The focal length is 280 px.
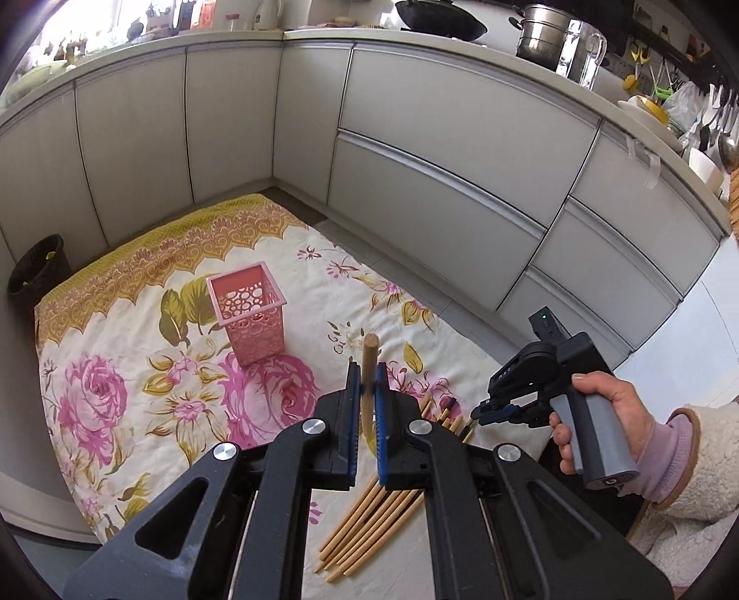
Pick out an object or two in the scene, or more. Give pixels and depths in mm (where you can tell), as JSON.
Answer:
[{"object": "dark bin", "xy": [39, 270]}, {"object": "wooden chopstick", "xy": [369, 355]}, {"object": "pink perforated utensil holder", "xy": [246, 318], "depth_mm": 281}, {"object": "floral cloth", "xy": [153, 383], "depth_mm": 286}]

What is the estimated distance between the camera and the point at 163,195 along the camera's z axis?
81.4cm

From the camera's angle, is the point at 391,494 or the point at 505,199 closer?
the point at 391,494

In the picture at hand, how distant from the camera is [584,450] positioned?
0.475ft

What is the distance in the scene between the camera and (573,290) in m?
0.616

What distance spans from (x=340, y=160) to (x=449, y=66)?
0.514 m

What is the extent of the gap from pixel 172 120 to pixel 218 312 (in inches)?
35.54

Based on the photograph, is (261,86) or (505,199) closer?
(505,199)

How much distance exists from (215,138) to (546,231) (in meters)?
1.158

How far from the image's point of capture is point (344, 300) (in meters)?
0.450

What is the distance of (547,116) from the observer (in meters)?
0.448

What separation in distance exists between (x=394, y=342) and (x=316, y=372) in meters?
0.122

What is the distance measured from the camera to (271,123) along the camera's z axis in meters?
1.000

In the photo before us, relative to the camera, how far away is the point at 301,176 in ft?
3.566

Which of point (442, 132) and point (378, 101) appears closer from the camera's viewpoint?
point (442, 132)

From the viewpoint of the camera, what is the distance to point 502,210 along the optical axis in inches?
25.79

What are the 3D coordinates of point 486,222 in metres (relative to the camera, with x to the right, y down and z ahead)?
(0.316, -0.215, 0.704)

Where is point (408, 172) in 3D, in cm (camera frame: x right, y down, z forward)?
(11.6, -38.2, 77.7)
